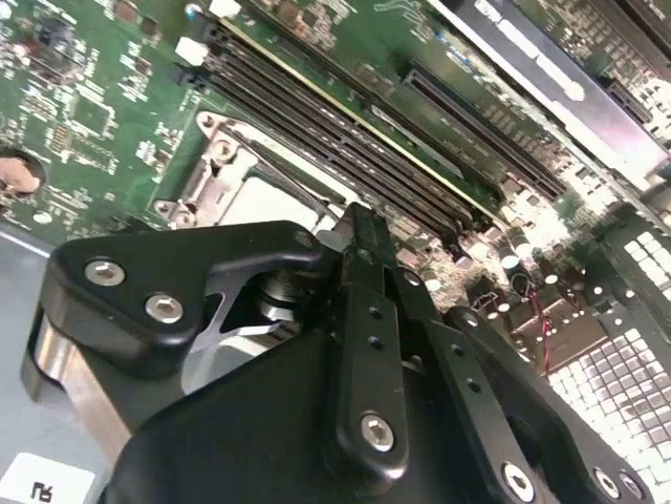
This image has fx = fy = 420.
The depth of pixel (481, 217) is 19.2 cm.
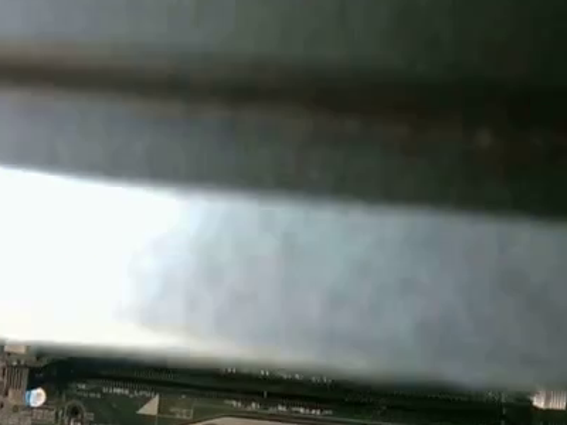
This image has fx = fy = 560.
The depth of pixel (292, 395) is 16.8 cm.
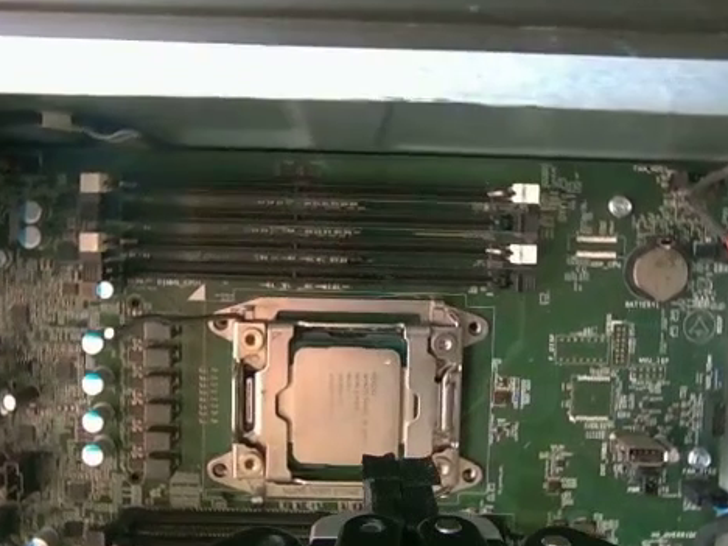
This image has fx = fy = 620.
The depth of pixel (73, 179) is 22.5 cm.
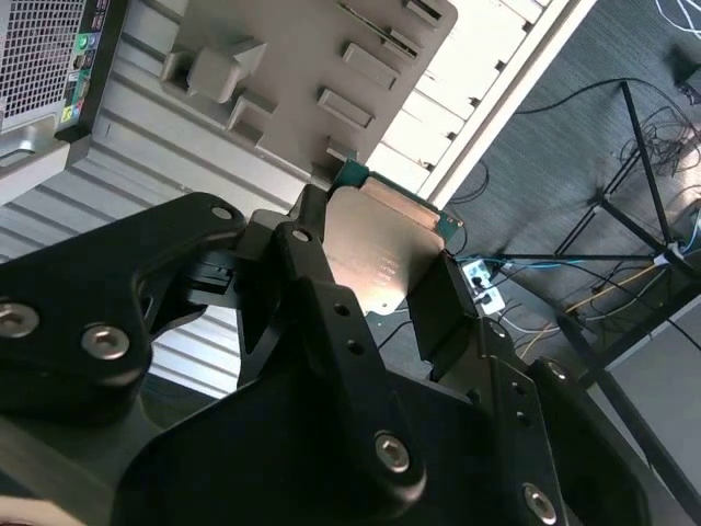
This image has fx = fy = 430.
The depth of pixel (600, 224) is 139.8 cm.
